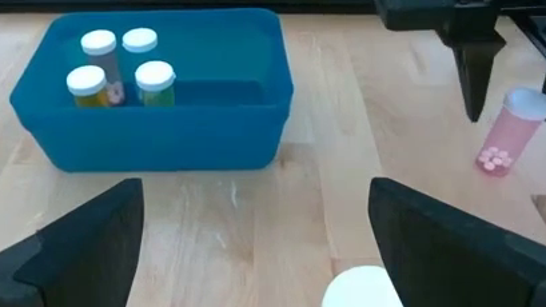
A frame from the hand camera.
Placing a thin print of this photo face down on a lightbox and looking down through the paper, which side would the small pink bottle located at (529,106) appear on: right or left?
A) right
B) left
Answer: B
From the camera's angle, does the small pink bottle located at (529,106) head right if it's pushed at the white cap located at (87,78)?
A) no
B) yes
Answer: A
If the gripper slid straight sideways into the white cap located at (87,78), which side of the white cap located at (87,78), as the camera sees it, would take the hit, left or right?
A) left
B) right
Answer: B
